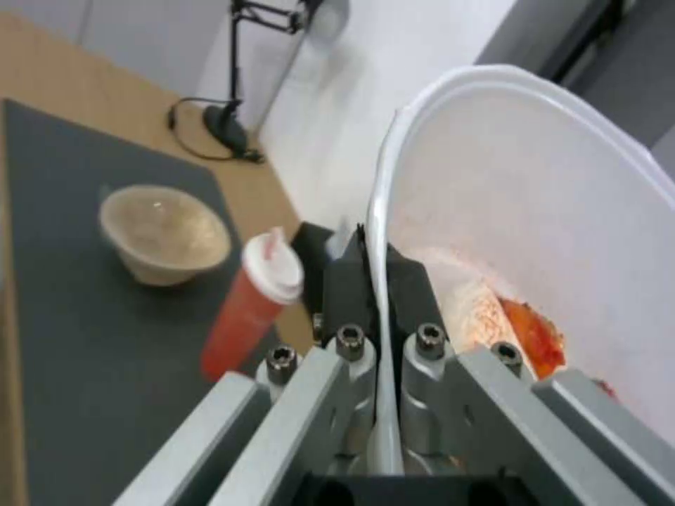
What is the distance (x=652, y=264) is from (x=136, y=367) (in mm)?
573

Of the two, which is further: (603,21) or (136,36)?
(136,36)

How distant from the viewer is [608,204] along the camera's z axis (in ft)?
0.637

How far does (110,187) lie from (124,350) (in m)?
0.277

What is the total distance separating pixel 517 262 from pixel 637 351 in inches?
2.84

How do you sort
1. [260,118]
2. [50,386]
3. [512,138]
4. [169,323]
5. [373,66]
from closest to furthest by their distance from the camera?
[512,138], [50,386], [169,323], [373,66], [260,118]

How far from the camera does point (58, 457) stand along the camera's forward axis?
0.384 metres

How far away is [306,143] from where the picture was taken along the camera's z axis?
42.74 inches

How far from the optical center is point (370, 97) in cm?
94.2

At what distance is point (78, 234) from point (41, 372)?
0.197 m

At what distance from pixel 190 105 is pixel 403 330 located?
1083 mm

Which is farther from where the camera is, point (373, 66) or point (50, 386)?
point (373, 66)

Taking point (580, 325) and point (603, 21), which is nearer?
point (580, 325)

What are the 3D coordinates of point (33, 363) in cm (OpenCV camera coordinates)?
(-37.8, 10.3, 41.9)

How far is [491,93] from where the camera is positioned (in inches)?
7.11

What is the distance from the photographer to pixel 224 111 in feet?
3.433

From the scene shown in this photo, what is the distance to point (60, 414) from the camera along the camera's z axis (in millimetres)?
408

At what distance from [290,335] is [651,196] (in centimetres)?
64.4

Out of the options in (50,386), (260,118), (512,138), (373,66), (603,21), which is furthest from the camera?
(260,118)

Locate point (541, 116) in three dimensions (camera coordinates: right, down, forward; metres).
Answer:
(0.113, -0.057, 0.189)

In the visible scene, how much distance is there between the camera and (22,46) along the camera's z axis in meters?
0.689

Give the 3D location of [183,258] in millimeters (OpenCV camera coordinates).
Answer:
(-287, 9, 630)

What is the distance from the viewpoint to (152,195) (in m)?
0.599
